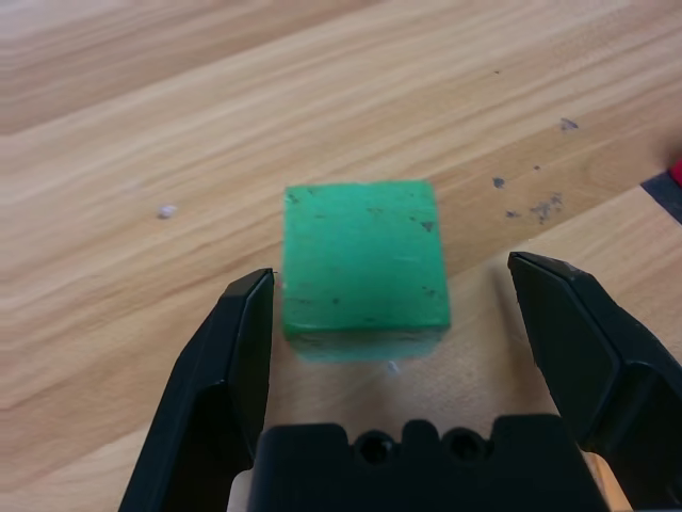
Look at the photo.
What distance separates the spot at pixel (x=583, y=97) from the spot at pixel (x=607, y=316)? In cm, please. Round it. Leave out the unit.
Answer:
13
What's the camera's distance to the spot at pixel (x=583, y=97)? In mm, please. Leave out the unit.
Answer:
176
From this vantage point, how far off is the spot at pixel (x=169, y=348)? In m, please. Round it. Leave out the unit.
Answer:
0.14
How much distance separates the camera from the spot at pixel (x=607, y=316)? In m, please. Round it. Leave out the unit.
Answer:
0.08
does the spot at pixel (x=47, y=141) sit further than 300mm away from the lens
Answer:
No
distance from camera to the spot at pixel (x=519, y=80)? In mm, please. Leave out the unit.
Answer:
181
